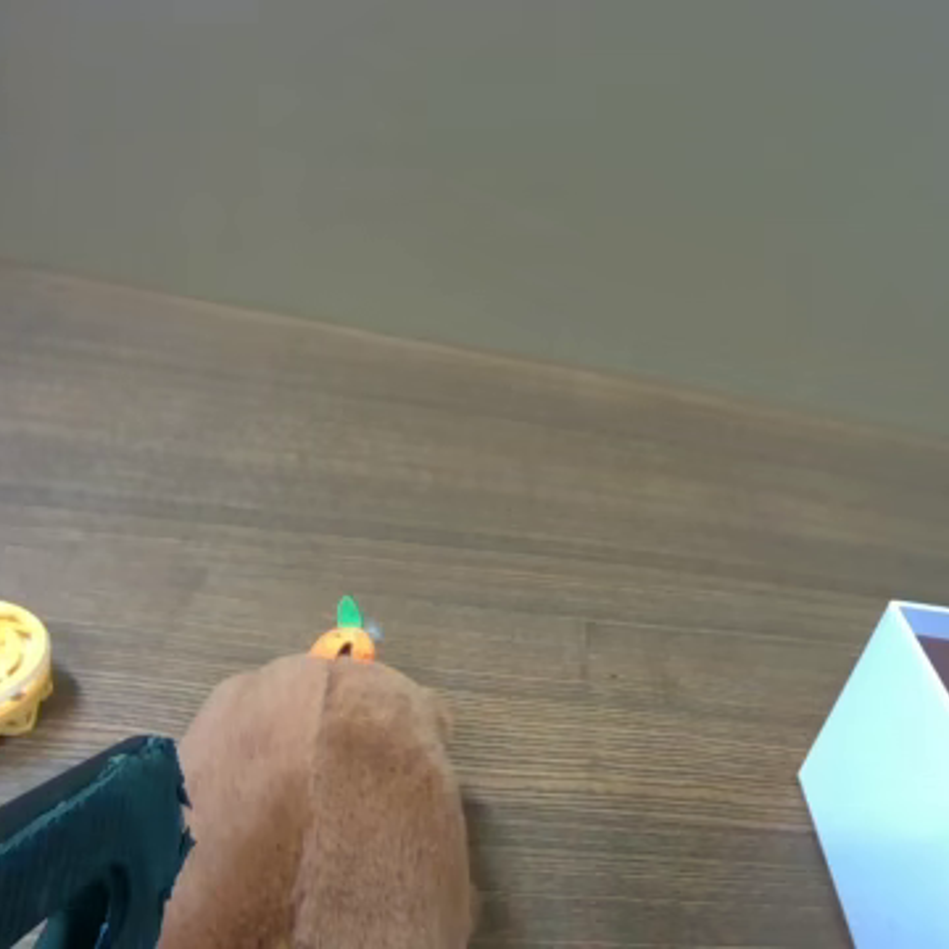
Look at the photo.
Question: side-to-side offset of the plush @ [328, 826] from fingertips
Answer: 5.9 cm left

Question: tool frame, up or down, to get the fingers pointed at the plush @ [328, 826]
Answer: down

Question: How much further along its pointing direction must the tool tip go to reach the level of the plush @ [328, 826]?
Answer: approximately 6.3 cm

